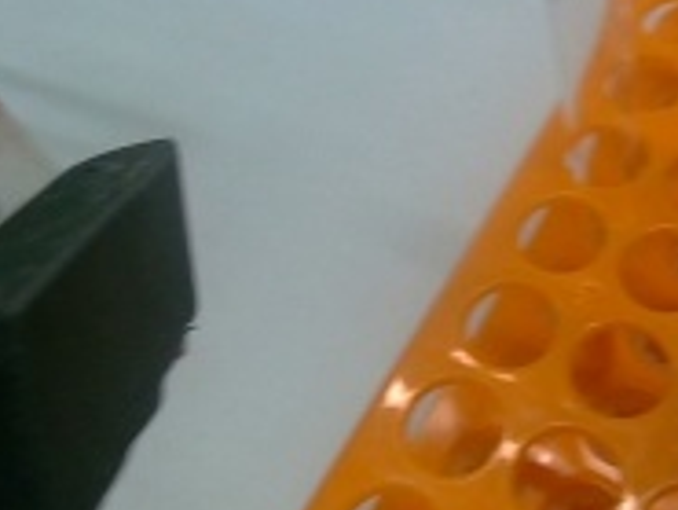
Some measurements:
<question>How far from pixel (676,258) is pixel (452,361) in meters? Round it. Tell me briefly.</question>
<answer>I get 0.05 m.</answer>
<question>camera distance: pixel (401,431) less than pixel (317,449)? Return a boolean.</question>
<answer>true</answer>
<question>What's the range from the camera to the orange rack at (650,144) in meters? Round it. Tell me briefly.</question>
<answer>Around 0.16 m.</answer>
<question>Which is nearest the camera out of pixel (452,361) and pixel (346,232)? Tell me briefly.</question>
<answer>Pixel (452,361), by the look of it.</answer>
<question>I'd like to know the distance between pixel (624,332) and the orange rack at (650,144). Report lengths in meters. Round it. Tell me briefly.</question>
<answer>Close to 0.04 m.</answer>
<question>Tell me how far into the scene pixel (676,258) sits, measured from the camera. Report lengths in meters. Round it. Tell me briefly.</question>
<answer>The depth is 0.15 m.</answer>
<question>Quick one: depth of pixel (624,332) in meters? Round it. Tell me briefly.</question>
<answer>Approximately 0.14 m.</answer>
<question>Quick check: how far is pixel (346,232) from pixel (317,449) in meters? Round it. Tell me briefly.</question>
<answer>Somewhere around 0.07 m.</answer>
